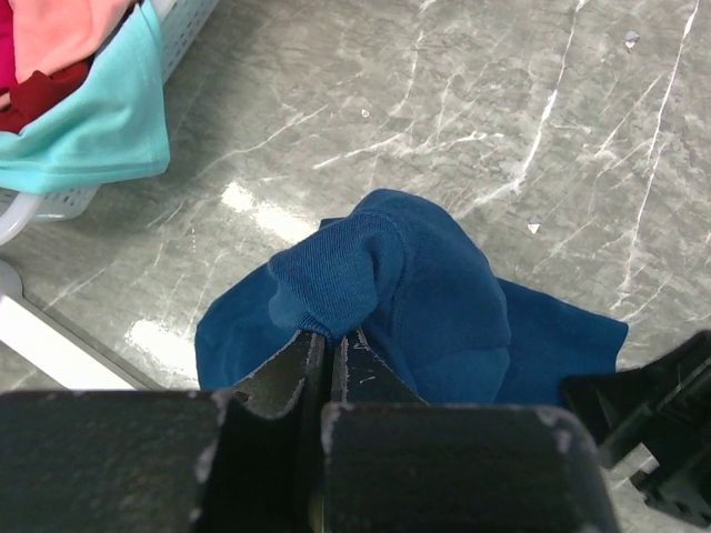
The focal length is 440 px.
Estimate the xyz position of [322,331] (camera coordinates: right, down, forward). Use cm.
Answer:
(-0.9, 1.7, 11.9)

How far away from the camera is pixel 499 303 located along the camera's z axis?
210 mm

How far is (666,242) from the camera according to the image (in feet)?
1.235

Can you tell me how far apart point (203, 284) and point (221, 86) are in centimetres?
17.4

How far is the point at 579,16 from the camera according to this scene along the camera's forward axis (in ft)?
1.286

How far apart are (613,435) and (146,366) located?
1.123 feet

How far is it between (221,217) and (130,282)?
93mm

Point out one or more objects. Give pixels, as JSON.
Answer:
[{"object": "t-shirt", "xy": [433, 291]}]

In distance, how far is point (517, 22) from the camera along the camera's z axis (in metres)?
0.390

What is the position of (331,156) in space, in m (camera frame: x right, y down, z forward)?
(-0.019, -0.098, 0.375)

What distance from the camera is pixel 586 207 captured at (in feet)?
1.237

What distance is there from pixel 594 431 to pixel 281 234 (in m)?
0.270

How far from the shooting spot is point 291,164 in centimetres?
37.3

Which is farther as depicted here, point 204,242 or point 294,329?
point 204,242

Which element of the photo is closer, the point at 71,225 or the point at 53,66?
the point at 53,66

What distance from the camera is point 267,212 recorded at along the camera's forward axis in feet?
1.210

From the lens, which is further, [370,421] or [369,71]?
[369,71]

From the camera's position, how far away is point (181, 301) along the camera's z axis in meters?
0.361
